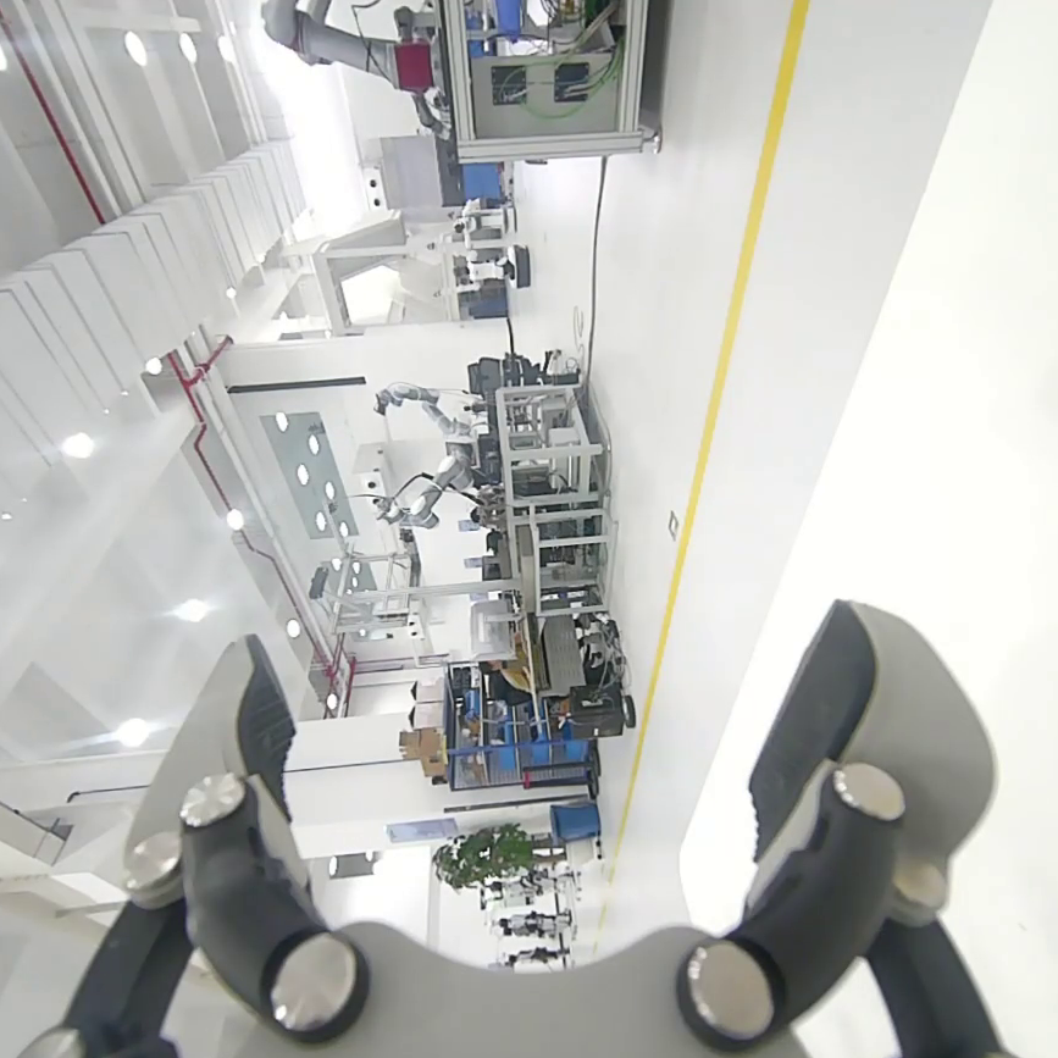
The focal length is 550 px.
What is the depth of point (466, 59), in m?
2.25
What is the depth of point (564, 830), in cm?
535.8
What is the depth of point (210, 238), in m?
4.96
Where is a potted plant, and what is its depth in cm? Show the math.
Position in the image: (499, 849)
Edge pixels: (434, 869), (532, 843)
Apparent size = sqrt((532 - 434)**2 + (869 - 843)**2) = 101 px
Real size ~ 108.6 cm
Depth = focal length * real size / apparent size = 550 * 108.6 / 101 = 591.4 cm
